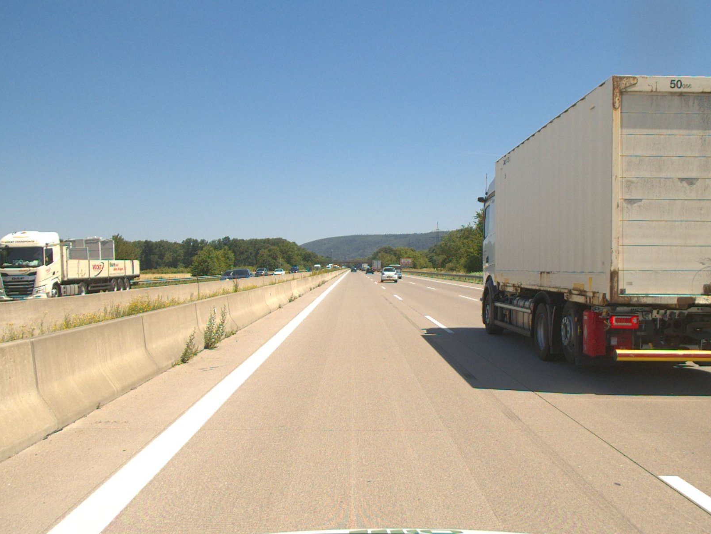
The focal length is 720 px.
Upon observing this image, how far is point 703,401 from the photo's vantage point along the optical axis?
27.1 feet

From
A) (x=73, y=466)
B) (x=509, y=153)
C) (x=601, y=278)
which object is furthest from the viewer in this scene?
(x=509, y=153)

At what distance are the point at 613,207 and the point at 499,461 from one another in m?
4.39

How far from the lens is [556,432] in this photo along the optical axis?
6.65 meters

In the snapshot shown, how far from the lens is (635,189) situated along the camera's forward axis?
26.9ft

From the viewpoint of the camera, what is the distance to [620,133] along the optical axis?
340 inches

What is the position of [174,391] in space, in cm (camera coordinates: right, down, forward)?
(-221, 145, 883)

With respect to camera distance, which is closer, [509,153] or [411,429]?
[411,429]

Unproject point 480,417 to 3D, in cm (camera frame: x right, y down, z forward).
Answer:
(129, 148, 742)

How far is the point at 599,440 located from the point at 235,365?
6227 millimetres

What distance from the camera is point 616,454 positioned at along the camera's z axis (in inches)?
234

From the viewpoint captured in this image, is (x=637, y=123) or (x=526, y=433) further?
(x=637, y=123)

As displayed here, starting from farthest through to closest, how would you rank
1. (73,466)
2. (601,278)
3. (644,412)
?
1. (601,278)
2. (644,412)
3. (73,466)

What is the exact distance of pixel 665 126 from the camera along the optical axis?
7.76m

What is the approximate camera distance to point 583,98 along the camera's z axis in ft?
32.9

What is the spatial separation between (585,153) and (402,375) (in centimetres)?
392

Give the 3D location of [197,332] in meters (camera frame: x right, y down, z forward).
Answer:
(-2.58, 1.02, 11.80)

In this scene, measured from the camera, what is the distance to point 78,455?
5.90m

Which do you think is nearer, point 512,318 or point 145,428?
point 145,428

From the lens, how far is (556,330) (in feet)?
37.9

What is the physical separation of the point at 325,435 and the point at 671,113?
497 centimetres

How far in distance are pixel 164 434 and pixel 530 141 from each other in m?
9.11

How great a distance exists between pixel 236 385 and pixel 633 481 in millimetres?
5424
